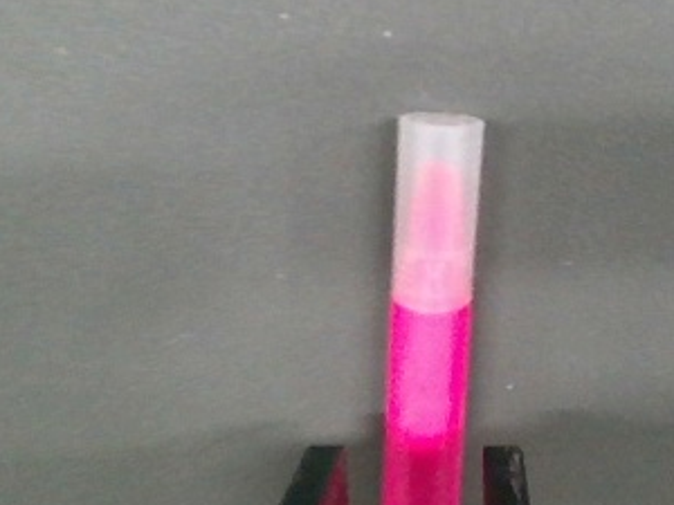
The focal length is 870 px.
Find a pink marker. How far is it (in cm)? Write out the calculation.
Position in the image: (441, 147)
Endpoints: (386, 420), (462, 424)
Span in pixels = √((462 − 386)² + (424 − 420)²) = 76 px
Physical span ≈ 1.5 cm
Distance from the camera = focal length × physical span ÷ span in pixels = 870 × 1.5 ÷ 76 = 17.2 cm
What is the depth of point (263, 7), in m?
0.16
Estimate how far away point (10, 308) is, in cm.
17.1
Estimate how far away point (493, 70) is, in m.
0.16
